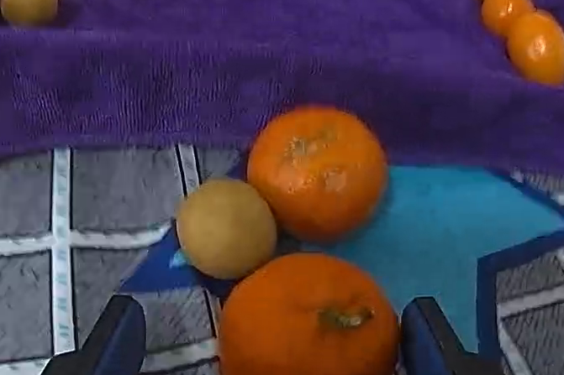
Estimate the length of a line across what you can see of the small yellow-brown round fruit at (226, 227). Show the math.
Real span ≈ 2.5 cm
Edges: (184, 256), (265, 202)
Span in pixels = √((265 - 184)² + (256 - 202)²) = 97 px
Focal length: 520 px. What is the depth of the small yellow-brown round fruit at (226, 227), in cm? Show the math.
Depth = focal length · real span / span in pixels = 520 · 2.5 / 97 = 13.4 cm
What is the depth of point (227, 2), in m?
0.23
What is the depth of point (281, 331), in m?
0.10
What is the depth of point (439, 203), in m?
0.17
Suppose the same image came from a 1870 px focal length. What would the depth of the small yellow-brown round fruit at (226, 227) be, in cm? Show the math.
Depth = focal length · real span / span in pixels = 1870 · 2.5 / 97 = 48.2 cm
